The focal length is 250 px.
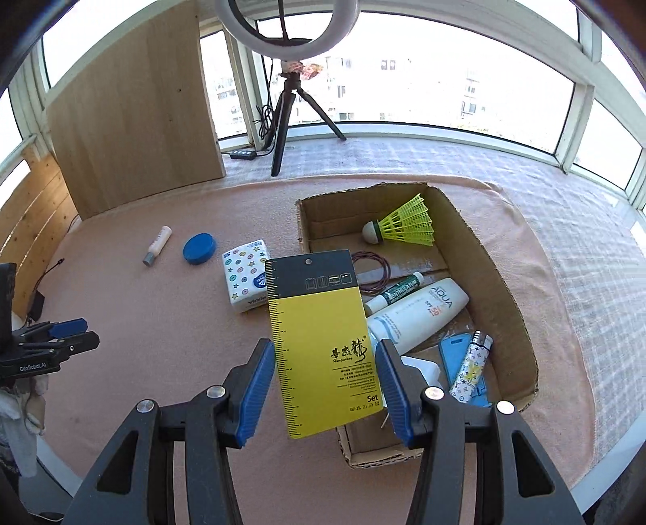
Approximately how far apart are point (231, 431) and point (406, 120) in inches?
25.69

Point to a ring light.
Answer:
(287, 24)

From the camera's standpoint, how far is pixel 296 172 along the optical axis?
42.4 cm

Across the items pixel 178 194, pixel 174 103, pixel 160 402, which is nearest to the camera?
pixel 160 402

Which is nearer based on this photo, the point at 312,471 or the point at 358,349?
the point at 358,349

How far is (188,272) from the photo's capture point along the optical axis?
306mm

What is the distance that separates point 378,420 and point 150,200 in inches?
23.36

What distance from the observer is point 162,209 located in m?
0.410

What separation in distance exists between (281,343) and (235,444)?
0.212ft

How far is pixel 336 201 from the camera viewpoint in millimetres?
275

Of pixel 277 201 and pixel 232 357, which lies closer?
pixel 232 357

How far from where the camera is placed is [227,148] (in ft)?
1.671

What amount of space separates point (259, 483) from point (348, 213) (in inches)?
11.92

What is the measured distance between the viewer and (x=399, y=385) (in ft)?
0.267

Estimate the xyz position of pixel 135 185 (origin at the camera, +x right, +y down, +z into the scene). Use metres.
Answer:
(-0.447, -0.226, 0.431)

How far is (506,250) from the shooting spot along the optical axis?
28.3 cm

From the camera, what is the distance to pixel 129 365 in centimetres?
23.1

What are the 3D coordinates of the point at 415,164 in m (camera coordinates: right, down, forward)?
(0.175, -0.225, 0.421)
